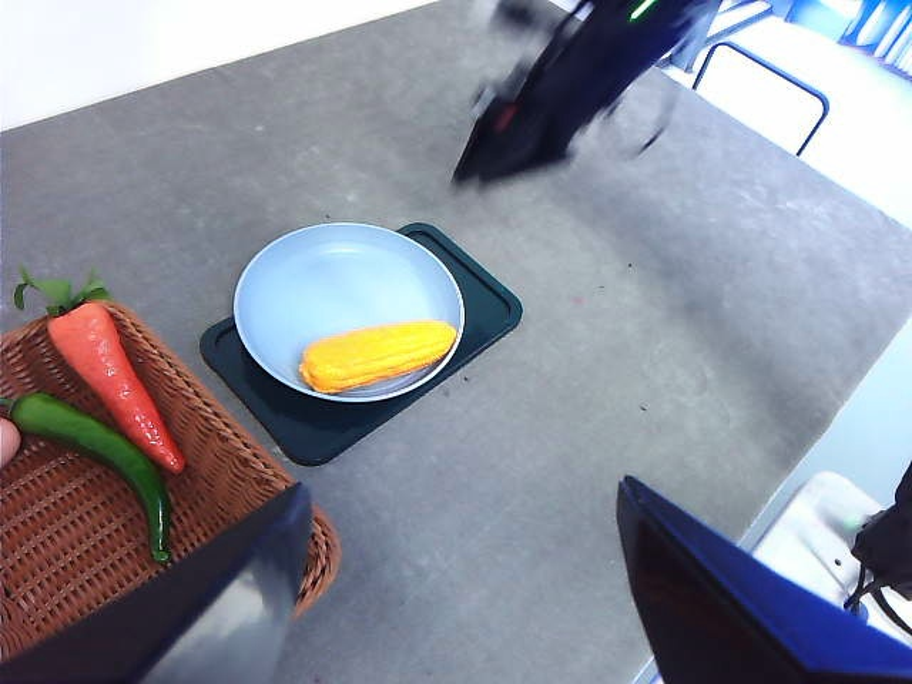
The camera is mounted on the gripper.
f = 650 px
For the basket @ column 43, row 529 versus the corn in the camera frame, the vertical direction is down.
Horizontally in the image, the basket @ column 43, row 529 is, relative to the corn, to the left.
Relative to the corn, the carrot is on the left in the image.
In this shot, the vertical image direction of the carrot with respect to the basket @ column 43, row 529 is up.
